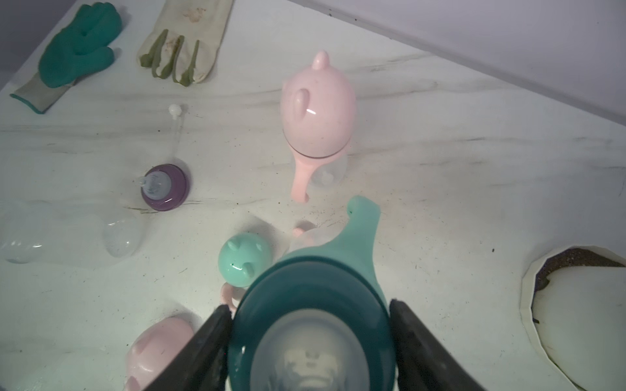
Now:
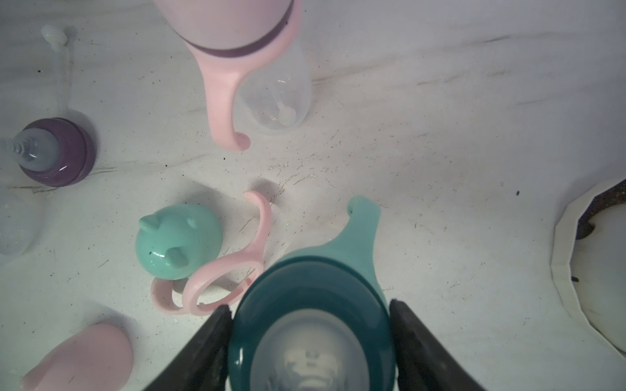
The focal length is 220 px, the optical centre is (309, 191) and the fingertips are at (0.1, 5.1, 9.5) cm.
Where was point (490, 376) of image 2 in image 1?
out of view
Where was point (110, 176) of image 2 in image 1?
[197, 207]
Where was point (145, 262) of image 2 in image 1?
[224, 272]
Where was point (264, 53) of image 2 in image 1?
[331, 157]
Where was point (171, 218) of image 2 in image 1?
[246, 242]
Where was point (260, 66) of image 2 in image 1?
[327, 163]
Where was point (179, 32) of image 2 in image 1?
[289, 142]
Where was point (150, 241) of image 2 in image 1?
[231, 256]
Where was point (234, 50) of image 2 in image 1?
[317, 157]
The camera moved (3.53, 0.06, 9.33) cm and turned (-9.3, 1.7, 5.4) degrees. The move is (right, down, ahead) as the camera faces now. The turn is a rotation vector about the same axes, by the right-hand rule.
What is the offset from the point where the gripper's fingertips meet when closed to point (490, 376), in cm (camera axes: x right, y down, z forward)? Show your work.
Match in image 1: out of view, so can't triangulate
Estimated depth: about 21.3 cm
Right of the camera: about 17.6 cm
Down from the camera: about 16.8 cm
Offset = (right, down, depth) - fingertips = (17.6, 16.8, 21.3) - (0.1, 5.1, 9.5) = (17.5, 11.7, 11.8) cm
Between the fingers? no
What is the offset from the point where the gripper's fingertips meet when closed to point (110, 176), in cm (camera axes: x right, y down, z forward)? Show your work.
Match in image 1: (197, 207)
Lens distortion: small
Corrected for the turn = (197, 207) rotated by (9.3, -1.7, -5.4) degrees = (189, 182)
Shift in x = 189 - 110 = 79 px
Pixels from centre = 189 - 309 = -120 px
Depth = (focal length * move right - pixels from centre * move ahead) / shift = (220 * 3.53 - (-120) * 9.33) / 79 = (776.6 - (-1119.6)) / 79 = 1896.2 / 79 = 24.0 cm
Right of the camera = (x - centre x) * depth / focal length = (110 - 309) * 24.0 / 220 = -21.7 cm
Down from the camera = (y - centre y) * depth / focal length = (176 - 191) * 24.0 / 220 = -1.6 cm
Offset = (right, down, depth) - fingertips = (-21.7, -1.6, 24.0) - (0.1, 5.1, 9.5) = (-21.8, -6.7, 14.5) cm
Between the fingers? no
